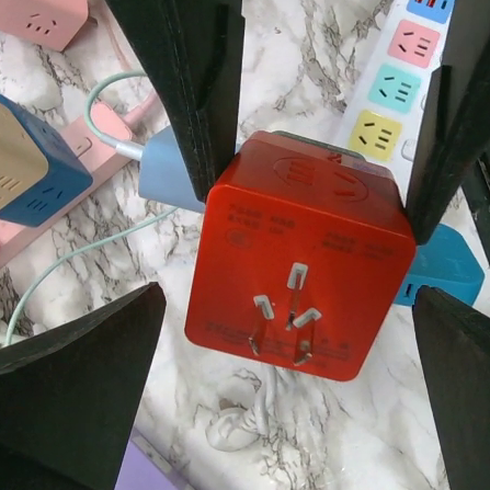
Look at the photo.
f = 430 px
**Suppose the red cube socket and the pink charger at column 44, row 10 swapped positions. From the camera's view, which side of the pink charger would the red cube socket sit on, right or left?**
left

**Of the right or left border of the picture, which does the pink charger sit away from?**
right

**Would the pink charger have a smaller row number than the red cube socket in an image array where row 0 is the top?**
yes

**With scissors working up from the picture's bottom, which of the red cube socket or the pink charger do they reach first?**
the red cube socket

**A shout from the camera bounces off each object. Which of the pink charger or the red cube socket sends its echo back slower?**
the pink charger

